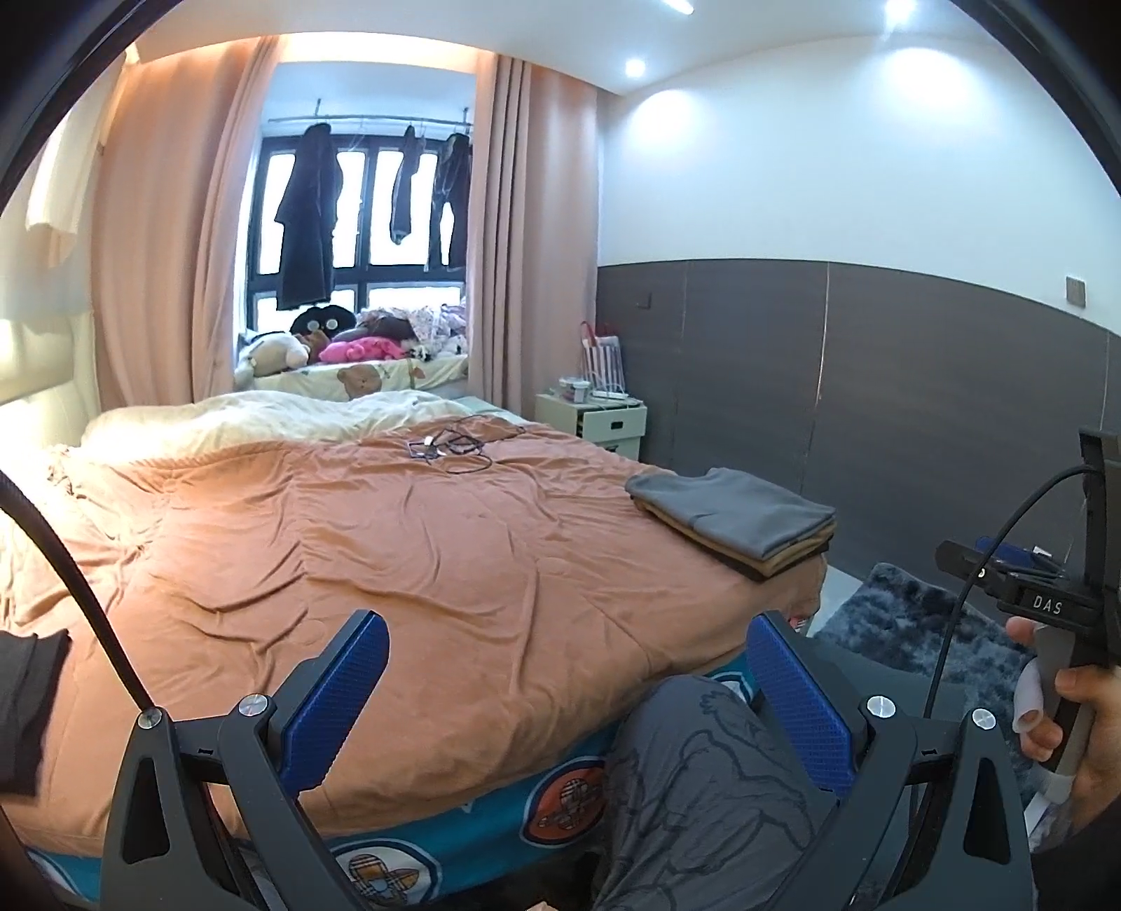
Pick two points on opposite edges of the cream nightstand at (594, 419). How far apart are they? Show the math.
Real size ~ 57.0 cm
Edge pixels: (536, 405), (644, 432)
Size in the image = sqrt((644 - 536)**2 + (432 - 405)**2) = 111 px
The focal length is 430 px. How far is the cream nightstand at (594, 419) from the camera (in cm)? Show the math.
Distance = focal length * real size / size in the image = 430 * 57.0 / 111 = 220.8 cm
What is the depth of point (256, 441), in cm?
105.8
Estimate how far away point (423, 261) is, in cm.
246.5
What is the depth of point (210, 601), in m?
0.508
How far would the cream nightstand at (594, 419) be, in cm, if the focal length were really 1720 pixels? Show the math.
Distance = focal length * real size / size in the image = 1720 * 57.0 / 111 = 883.2 cm
